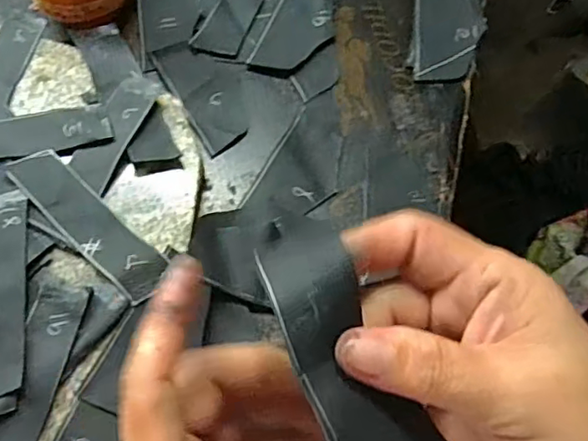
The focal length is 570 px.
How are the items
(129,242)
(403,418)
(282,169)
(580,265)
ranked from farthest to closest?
(580,265), (282,169), (129,242), (403,418)

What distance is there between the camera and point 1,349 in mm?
276

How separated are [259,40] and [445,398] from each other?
0.961 ft

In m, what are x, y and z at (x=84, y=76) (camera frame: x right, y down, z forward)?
(-0.139, -0.096, 0.359)

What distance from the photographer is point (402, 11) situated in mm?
430

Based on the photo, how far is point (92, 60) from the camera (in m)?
0.364

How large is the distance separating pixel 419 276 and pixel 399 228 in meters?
0.018

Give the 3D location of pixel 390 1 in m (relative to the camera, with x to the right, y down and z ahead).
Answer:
(0.069, -0.162, 0.433)

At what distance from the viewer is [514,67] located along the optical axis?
1.564 metres

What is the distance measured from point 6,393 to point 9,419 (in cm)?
1.3

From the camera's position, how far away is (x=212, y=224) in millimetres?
337

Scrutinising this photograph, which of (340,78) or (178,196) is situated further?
(340,78)

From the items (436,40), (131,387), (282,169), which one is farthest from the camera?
(436,40)

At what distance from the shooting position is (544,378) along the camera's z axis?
0.623ft

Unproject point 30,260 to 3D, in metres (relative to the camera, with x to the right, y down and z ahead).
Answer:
(-0.147, 0.022, 0.299)

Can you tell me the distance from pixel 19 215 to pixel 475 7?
344mm

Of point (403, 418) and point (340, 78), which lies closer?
point (403, 418)

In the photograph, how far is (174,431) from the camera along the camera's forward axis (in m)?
0.175

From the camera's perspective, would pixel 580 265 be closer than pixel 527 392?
No

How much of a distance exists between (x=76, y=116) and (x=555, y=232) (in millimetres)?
861

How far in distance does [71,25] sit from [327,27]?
0.181m

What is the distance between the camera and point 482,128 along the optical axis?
1616mm

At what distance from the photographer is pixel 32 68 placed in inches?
13.97
